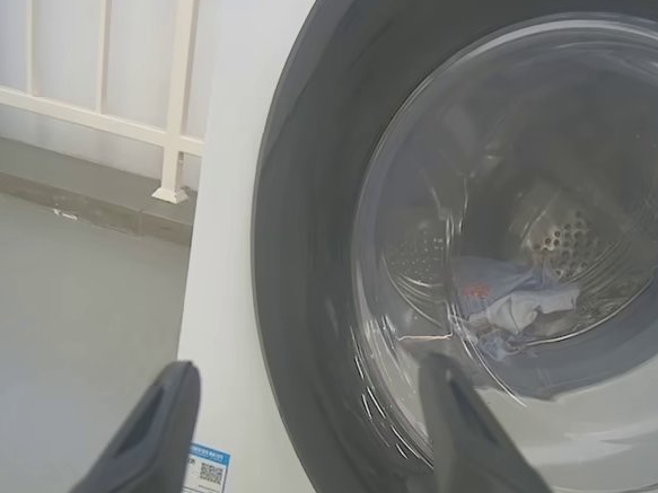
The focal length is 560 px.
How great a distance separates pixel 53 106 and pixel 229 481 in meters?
0.982

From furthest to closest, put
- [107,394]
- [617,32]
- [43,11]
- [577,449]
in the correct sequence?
[43,11] → [107,394] → [577,449] → [617,32]

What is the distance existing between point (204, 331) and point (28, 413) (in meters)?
0.394

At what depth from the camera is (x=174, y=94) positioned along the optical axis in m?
1.171

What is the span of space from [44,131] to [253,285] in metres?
1.063

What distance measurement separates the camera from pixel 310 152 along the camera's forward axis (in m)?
0.427

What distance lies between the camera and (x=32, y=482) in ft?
2.111

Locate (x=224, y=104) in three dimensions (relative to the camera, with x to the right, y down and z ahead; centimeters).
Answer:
(-8.5, -11.5, 45.3)

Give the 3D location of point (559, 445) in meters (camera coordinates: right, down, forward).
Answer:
(0.227, 0.196, 0.529)

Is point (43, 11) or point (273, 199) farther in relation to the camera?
point (43, 11)

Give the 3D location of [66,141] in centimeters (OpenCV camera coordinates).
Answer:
(-61.9, -24.6, 129.8)

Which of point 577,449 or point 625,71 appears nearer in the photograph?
point 625,71

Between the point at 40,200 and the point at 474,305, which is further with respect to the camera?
the point at 40,200

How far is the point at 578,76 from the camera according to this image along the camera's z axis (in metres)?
0.427

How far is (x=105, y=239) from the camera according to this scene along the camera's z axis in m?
1.242

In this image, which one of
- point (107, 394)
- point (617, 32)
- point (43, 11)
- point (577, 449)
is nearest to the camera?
point (617, 32)

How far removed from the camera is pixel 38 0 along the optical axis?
1.137 m

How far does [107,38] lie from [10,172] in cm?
37.8

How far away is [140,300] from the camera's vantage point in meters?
1.053

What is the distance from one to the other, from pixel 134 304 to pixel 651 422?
86.2 cm

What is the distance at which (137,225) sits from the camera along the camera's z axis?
125.8 cm

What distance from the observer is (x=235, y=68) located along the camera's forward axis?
43.9 centimetres

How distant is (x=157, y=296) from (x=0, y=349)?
303 mm
